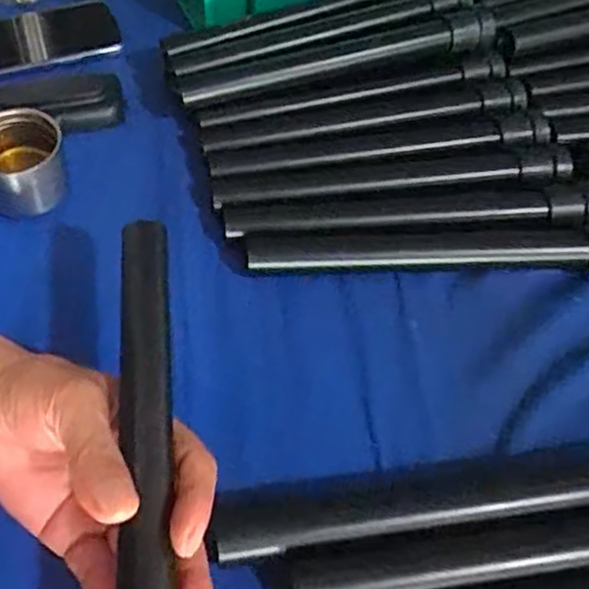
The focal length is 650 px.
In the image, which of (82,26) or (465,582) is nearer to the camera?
(465,582)

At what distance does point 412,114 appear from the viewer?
0.501 m

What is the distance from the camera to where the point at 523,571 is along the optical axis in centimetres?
34.3

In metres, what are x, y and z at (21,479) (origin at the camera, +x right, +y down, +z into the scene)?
(-0.135, 0.089, 0.317)

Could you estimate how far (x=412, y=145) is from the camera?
0.484m

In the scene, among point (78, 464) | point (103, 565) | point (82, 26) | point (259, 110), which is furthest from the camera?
point (82, 26)

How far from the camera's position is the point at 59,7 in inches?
22.09

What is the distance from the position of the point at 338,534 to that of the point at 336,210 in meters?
0.200

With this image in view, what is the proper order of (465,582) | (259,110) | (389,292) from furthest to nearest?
(259,110), (389,292), (465,582)

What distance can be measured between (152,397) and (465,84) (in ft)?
1.180

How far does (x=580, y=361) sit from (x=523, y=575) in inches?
5.34

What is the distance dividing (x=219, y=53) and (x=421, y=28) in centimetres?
16.0

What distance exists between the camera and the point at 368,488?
0.359 m

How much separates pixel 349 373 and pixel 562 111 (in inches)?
10.53

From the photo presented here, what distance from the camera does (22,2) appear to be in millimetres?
563

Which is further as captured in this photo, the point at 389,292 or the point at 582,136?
the point at 582,136

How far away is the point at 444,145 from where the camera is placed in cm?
48.9

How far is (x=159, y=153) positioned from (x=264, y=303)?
0.490 feet

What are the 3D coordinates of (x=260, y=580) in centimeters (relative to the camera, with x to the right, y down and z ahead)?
(-1.9, 13.1, 32.8)

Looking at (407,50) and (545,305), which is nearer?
(545,305)

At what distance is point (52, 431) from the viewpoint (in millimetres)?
290

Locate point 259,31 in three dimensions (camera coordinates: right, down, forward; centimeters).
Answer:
(-2.8, -21.0, 49.7)

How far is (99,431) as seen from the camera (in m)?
0.281
